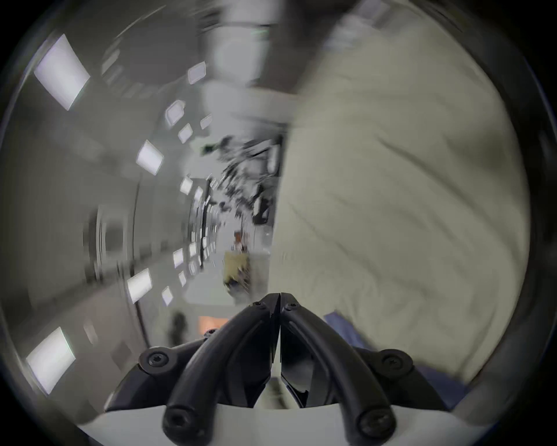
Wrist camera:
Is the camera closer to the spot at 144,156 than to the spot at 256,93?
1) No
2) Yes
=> 1
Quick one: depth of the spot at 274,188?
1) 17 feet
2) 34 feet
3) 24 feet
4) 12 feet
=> 4
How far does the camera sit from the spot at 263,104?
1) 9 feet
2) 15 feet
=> 1
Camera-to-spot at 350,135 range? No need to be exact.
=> 1 foot
